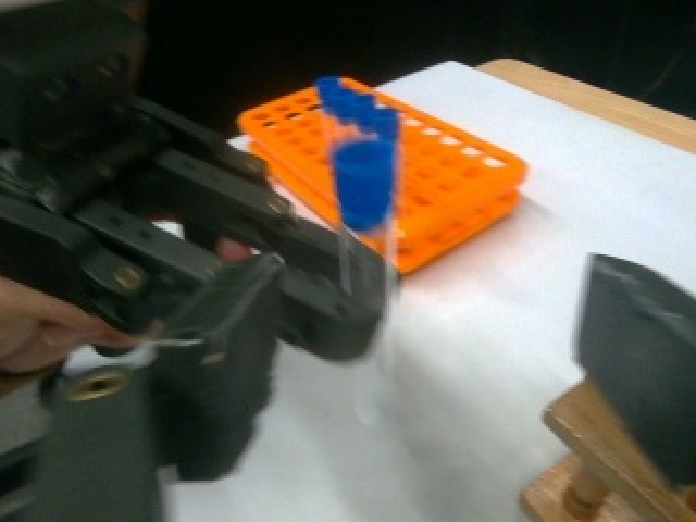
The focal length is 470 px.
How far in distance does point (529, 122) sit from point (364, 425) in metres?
0.354

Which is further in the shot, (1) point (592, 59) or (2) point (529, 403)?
(1) point (592, 59)

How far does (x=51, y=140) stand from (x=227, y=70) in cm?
107.4

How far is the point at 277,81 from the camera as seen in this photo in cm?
121.4

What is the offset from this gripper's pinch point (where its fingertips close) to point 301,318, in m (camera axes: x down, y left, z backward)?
(0.010, 0.030, -0.023)

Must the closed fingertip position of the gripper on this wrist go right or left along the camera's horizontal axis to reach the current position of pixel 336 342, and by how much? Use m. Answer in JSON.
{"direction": "left", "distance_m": 0.020}

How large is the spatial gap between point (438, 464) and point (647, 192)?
276 millimetres

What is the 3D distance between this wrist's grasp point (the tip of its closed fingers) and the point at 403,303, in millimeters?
197

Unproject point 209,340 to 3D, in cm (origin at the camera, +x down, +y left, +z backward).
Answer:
(1.1, 2.0, -6.9)

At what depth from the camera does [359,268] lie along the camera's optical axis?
125 millimetres

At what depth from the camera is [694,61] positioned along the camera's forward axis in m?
1.248

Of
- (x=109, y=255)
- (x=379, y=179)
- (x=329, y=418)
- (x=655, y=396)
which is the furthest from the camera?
(x=329, y=418)

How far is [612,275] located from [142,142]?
0.486 feet

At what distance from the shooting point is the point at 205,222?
0.170m

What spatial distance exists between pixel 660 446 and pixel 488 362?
0.650ft

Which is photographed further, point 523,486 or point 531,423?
point 531,423

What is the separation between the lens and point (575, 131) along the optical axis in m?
0.436

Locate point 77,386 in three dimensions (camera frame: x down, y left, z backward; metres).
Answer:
(0.017, 0.038, -0.068)

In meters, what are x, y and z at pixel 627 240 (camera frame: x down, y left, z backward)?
(-0.015, -0.197, -0.319)

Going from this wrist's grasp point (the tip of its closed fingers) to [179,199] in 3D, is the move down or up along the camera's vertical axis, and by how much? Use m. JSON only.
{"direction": "up", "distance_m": 0.028}

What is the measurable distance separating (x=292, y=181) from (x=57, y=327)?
237 millimetres

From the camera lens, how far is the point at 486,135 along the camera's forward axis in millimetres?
452

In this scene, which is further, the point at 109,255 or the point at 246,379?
the point at 109,255

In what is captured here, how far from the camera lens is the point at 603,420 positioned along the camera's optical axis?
14.3 centimetres

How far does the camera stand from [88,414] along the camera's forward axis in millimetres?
63

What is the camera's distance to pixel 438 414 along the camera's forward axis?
9.67 inches

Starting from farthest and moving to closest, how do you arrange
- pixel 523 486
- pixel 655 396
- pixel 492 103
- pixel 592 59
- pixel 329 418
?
pixel 592 59, pixel 492 103, pixel 329 418, pixel 523 486, pixel 655 396
